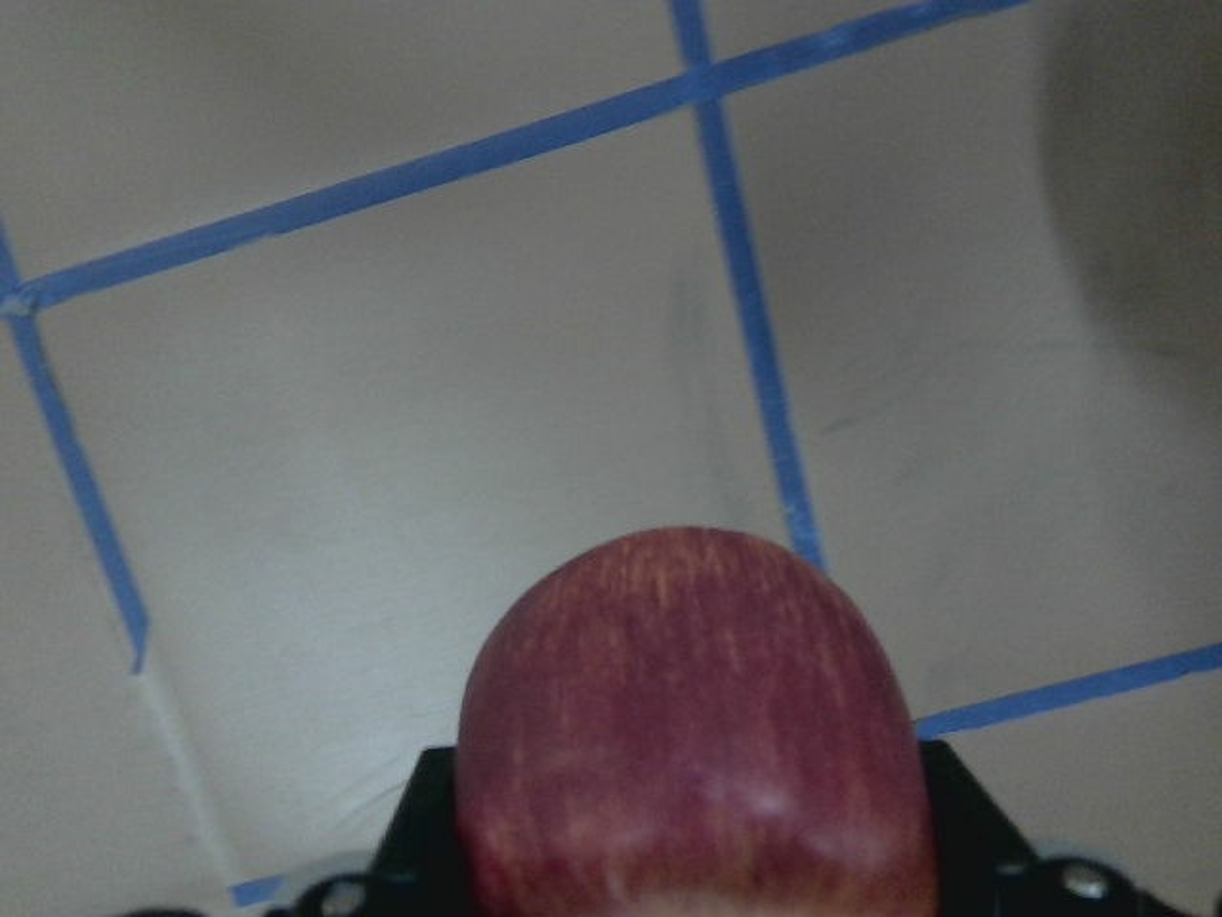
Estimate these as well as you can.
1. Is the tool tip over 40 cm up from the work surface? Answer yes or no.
no
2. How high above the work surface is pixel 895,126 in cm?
0.0
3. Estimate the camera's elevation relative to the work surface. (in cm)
29.9
